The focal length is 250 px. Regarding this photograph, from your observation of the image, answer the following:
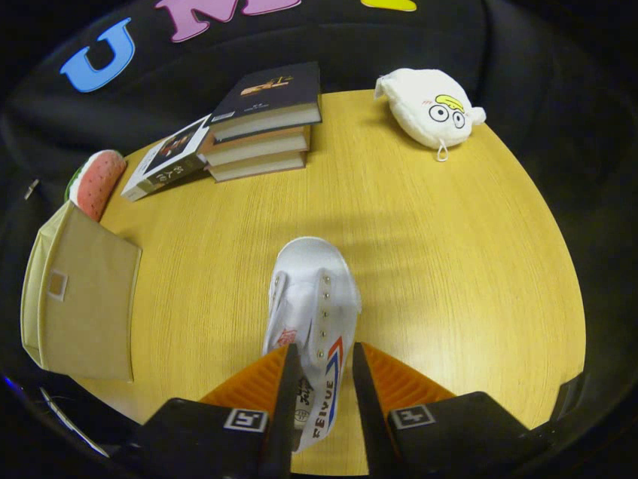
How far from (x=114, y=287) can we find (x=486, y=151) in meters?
0.645

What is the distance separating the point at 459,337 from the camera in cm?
20.3

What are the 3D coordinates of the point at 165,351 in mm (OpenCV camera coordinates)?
(-219, 178, 265)

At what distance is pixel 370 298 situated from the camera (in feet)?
0.813

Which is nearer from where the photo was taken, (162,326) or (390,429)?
(390,429)

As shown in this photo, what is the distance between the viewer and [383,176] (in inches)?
13.08

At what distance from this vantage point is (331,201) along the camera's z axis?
1.074ft

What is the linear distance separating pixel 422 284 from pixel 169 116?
2.811ft

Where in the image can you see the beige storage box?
(81, 300)

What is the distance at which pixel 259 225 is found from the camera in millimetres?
333

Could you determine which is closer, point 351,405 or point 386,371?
point 386,371

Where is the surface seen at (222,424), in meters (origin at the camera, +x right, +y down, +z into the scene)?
(-0.033, 0.069, 0.054)

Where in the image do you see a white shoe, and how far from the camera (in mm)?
(312,300), 205 mm

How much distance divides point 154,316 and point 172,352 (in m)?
0.075

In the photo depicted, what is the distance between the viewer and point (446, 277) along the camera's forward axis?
23.9 centimetres

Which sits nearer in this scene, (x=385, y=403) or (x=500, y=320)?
(x=385, y=403)

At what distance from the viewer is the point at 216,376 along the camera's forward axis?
0.237m

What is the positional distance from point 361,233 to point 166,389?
0.370m

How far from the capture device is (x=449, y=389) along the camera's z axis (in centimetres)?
17.7
